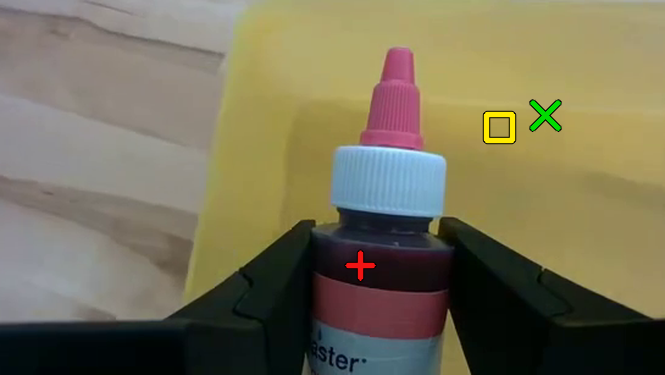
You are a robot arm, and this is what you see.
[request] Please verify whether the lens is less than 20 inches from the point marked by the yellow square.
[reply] Yes.
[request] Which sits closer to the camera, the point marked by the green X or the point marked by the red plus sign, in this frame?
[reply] point marked by the red plus sign
